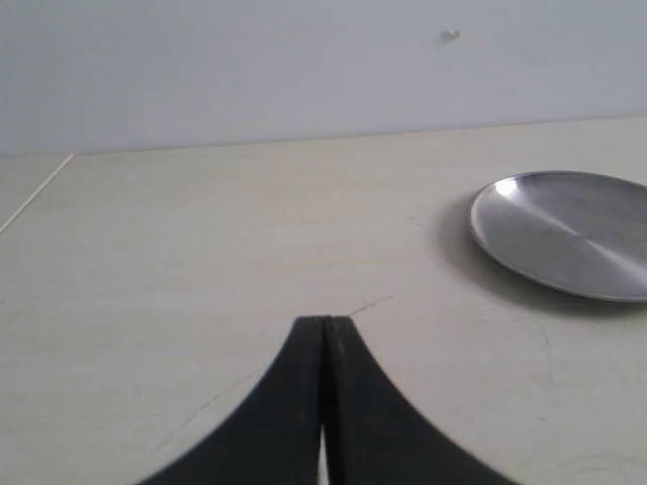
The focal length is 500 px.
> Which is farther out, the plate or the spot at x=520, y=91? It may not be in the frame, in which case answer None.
the spot at x=520, y=91
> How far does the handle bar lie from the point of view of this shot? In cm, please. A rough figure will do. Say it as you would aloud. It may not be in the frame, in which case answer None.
None
